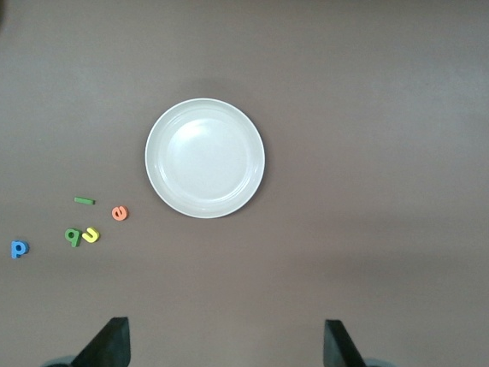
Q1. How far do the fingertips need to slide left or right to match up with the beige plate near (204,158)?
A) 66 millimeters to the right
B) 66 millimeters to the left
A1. B

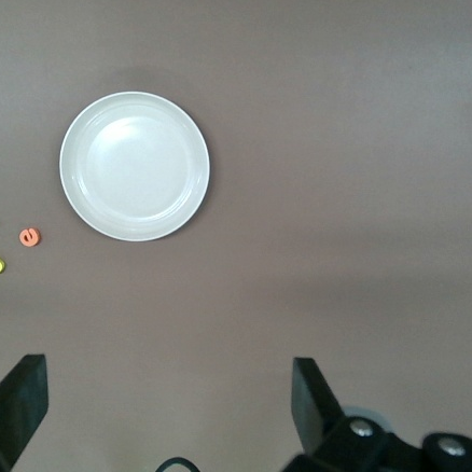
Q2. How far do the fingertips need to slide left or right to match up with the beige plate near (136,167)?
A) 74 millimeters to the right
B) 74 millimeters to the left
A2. B

